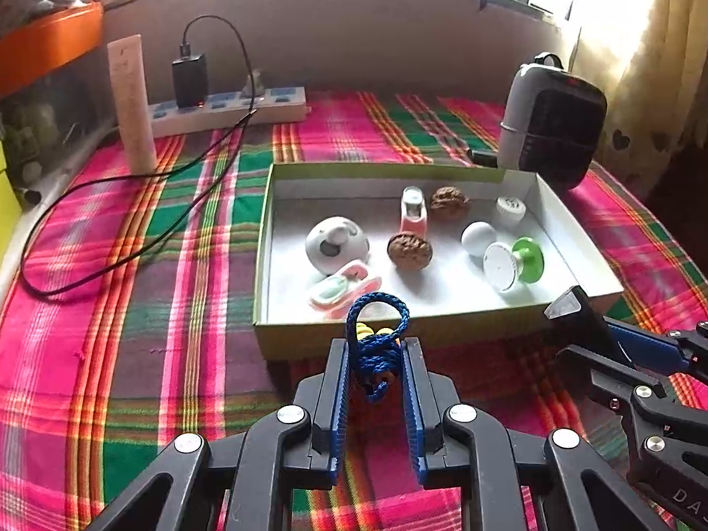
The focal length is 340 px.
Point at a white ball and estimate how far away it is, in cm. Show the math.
Location: (479, 238)
Edges: (466, 251), (489, 224)
Apparent span = sqrt((489 - 466)^2 + (251 - 224)^2) = 35 px
True span: about 2.6 cm
Depth = focal length * true span / apparent span = 340 * 2.6 / 35 = 25.3 cm
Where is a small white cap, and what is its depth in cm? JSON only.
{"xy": [510, 210], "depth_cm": 26.4}
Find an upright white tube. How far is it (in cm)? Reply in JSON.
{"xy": [131, 103], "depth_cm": 23.2}
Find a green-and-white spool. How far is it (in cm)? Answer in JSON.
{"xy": [513, 266], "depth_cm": 20.2}
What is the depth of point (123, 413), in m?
0.13
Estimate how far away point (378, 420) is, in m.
0.16
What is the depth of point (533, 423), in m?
0.16
